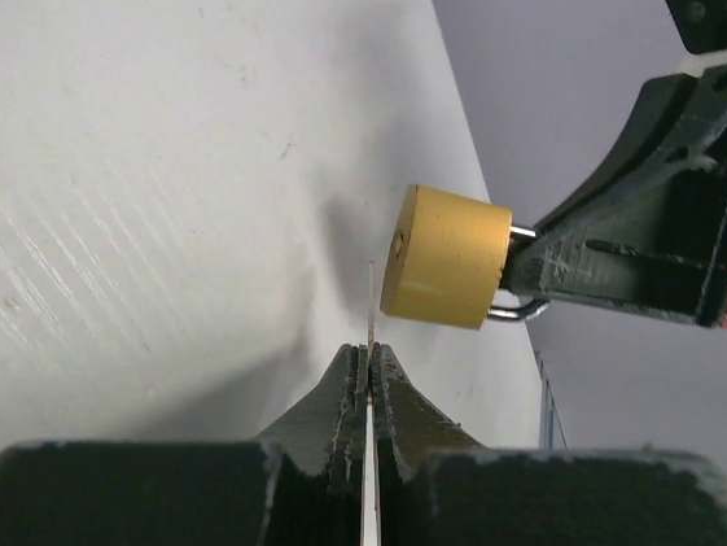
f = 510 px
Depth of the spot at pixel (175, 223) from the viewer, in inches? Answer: Approximately 4.7 in.
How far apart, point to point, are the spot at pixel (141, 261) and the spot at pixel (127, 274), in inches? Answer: Approximately 0.2 in.
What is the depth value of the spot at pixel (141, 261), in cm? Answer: I'd estimate 10.9 cm.
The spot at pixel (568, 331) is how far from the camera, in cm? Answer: Around 54.9 cm.
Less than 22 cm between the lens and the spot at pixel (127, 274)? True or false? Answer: true
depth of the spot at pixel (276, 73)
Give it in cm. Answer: 16.9 cm from the camera.
